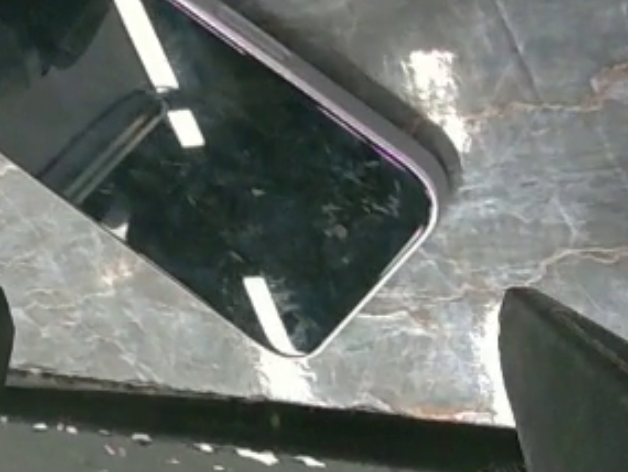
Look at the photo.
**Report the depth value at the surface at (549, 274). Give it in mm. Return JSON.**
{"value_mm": 175}

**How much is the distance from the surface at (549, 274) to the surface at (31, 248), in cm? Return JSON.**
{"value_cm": 14.1}

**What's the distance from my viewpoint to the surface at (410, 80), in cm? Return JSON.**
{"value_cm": 16.3}

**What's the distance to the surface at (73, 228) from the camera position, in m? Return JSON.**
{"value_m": 0.227}

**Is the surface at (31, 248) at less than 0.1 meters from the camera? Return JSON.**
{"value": false}

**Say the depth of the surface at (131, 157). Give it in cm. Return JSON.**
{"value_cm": 19.2}

